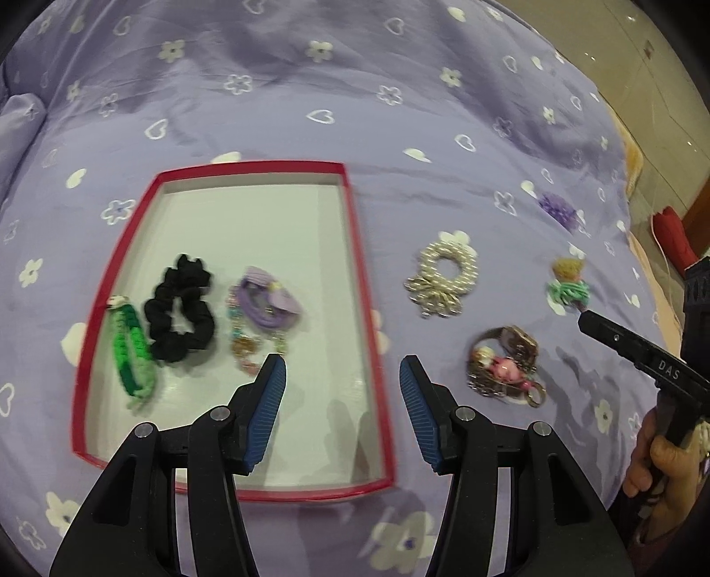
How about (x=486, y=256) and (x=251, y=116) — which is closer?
(x=486, y=256)

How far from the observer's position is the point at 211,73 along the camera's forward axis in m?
0.28

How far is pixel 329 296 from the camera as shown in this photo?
210 mm

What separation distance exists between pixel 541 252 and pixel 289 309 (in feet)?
1.05

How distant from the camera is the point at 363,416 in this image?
0.16m

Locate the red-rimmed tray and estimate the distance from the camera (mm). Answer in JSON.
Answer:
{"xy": [355, 249], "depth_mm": 208}

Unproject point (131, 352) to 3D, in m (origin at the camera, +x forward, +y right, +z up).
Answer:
(0.153, -0.155, -0.044)

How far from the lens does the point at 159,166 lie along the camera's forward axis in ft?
0.84

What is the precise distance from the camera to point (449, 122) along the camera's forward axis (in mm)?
389

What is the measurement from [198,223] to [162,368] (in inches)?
5.62

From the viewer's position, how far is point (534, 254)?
0.28 meters

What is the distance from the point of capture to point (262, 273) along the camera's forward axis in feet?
0.62

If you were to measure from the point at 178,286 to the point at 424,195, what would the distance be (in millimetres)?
267

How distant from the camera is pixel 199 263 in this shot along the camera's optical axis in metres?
0.19

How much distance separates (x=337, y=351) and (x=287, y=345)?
3.5 cm

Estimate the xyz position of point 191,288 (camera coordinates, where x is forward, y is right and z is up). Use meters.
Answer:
(0.176, -0.110, 0.002)

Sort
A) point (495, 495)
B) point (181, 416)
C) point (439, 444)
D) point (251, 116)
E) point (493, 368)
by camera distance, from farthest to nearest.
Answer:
point (251, 116) > point (493, 368) > point (181, 416) > point (439, 444) > point (495, 495)

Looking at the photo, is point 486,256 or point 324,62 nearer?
point 486,256
